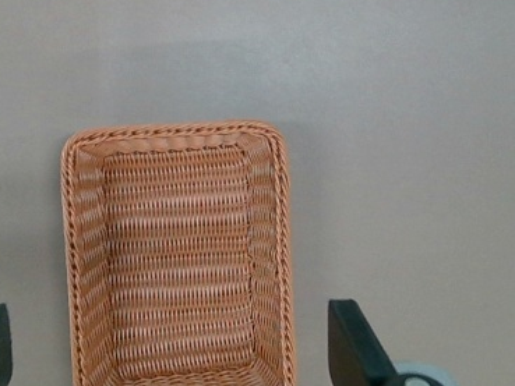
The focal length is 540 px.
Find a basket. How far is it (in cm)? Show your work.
Pixel: (176, 211)
Opposite edges: (69, 284), (289, 271)
Apparent size = sqrt((289 - 69)^2 + (284 - 271)^2) = 220 px
True size ≈ 24.2 cm
Distance = focal length * true size / apparent size = 540 * 24.2 / 220 = 59.4 cm
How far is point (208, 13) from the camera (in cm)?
64.3
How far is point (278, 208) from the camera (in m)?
0.594
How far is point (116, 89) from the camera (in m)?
0.643
